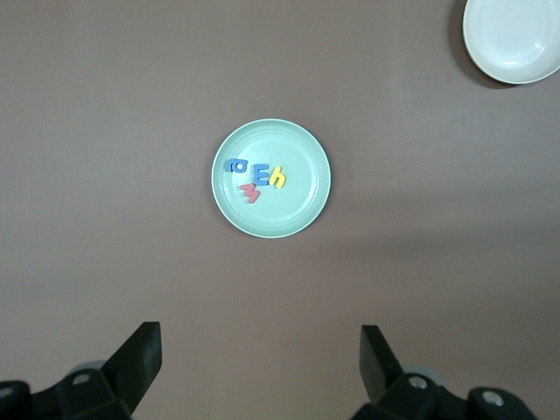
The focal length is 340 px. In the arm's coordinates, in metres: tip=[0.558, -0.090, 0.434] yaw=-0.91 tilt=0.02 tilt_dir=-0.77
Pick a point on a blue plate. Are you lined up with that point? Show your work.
Blue plate: at (275, 200)
Where the gripper would land: (271, 229)
Gap right in the picture ≈ 0.007 m
Gap up in the picture ≈ 0.049 m
Picture right, in the arm's axes = (cos(yaw), sin(yaw)) = (cos(-0.91), sin(-0.91)) = (0.614, -0.790)
Picture up, in the arm's axes = (-sin(yaw), cos(yaw)) = (0.790, 0.614)
Move = gap right × picture right + gap up × picture up = 0.007 × (0.614, -0.790) + 0.049 × (0.790, 0.614) = (0.043, 0.025) m
Target = tip + move = (0.558, -0.090) + (0.043, 0.025) = (0.601, -0.065) m
Distance to move = √(0.043² + 0.025²) = 0.050 m
Lined up (within 0.02 m)? 0.050 ≥ 0.02, so no
